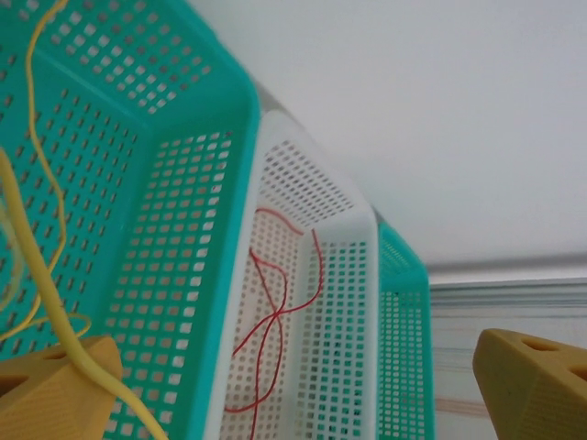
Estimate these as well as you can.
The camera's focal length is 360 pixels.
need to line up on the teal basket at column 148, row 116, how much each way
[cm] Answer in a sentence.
The lateral and vertical move bringing the gripper in line with the teal basket at column 148, row 116 is 13.1 centimetres left and 1.3 centimetres up.
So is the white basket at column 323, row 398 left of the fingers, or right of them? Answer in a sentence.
Horizontally, the white basket at column 323, row 398 is offset from the gripper to the right.
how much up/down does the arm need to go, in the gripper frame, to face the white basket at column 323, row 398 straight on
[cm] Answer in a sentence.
In the tool frame, the up-or-down offset from the tool line to the white basket at column 323, row 398 is 31.8 centimetres down.
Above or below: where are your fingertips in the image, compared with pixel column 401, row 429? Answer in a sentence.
In the image, the fingertips are above pixel column 401, row 429.
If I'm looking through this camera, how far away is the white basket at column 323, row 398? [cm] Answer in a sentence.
By my estimate, the white basket at column 323, row 398 is 43.6 centimetres from the camera.
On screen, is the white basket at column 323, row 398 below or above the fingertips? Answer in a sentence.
In the photo, the white basket at column 323, row 398 is below the fingertips.
